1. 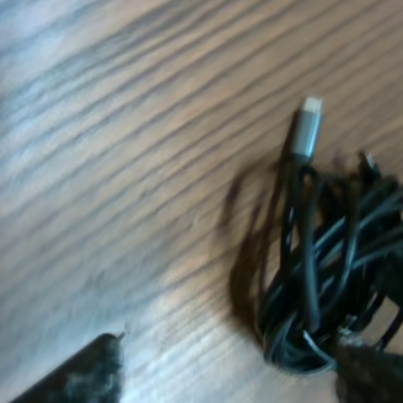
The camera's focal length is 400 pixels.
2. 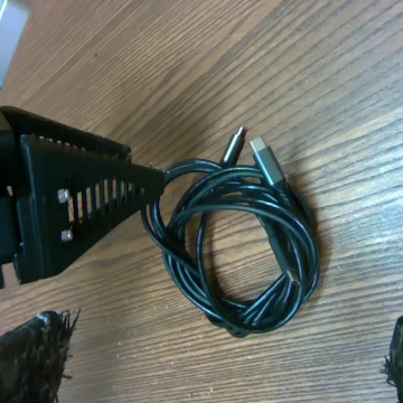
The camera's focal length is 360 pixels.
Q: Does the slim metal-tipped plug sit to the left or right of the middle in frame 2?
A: Right.
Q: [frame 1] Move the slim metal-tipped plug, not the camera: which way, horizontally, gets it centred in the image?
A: Left.
